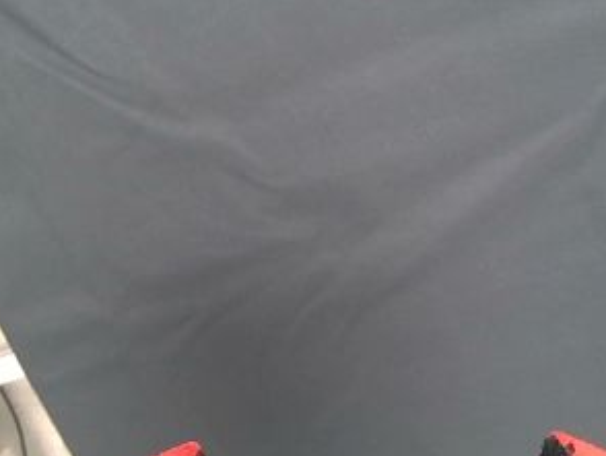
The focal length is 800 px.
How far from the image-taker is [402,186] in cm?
33.2

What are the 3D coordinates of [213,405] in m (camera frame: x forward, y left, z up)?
(0.363, 0.041, -0.082)

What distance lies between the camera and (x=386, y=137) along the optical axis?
1.066 ft

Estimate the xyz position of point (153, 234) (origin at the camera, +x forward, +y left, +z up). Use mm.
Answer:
(335, 63, -3)

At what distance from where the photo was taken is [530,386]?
0.365 meters

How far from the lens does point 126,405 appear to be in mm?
361

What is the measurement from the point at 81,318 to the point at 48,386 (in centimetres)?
3.9

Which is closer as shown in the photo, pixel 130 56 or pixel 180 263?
pixel 130 56

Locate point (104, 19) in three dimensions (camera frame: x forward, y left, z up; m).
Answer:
(0.306, 0.076, 0.079)

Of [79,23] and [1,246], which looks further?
[1,246]

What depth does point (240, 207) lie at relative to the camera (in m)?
0.333

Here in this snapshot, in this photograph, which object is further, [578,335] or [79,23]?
[578,335]

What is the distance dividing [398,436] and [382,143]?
141 millimetres

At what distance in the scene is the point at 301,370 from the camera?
35.8 centimetres

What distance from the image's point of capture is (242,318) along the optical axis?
0.349 meters

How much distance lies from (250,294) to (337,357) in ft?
0.163

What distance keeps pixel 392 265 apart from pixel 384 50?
90 millimetres

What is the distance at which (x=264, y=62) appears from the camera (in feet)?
1.029

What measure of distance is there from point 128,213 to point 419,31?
0.138 metres

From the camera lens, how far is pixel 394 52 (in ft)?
1.030
